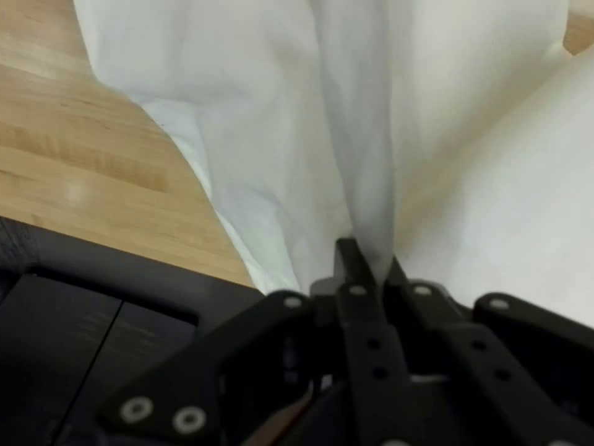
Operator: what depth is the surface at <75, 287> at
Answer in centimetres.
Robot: 215.4cm.
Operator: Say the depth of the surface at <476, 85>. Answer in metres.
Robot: It's roughly 0.216m from the lens.
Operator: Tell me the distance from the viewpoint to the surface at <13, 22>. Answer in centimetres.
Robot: 28.1cm from the camera.
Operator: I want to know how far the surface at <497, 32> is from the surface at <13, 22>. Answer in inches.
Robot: About 11.1in, straight-line.
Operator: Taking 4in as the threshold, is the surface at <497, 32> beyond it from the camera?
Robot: Yes
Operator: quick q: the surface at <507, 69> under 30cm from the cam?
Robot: Yes
